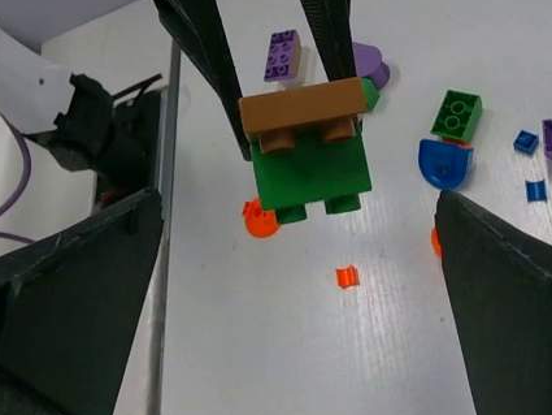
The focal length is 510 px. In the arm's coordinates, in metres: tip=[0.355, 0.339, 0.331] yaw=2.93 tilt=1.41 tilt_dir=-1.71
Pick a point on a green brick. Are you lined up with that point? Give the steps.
Green brick: at (307, 176)
Where the gripper would land if it went straight down: (297, 199)
Gap right in the picture ≈ 0.008 m
Gap up in the picture ≈ 0.003 m
Picture right, in the arm's axes = (cos(yaw), sin(yaw)) = (cos(2.93), sin(2.93)) = (-0.978, 0.210)
Picture up, in the arm's axes = (-sin(yaw), cos(yaw)) = (-0.210, -0.978)
Move = gap right × picture right + gap up × picture up = 0.008 × (-0.978, 0.210) + 0.003 × (-0.210, -0.978) = (-0.008, -0.001) m
Goal = tip + move = (0.355, 0.339) + (-0.008, -0.001) = (0.347, 0.338) m
Length of the move = √((-0.008)² + (-0.001)²) = 0.008 m
Lined up (within 0.02 m)? 0.008 < 0.02, so yes
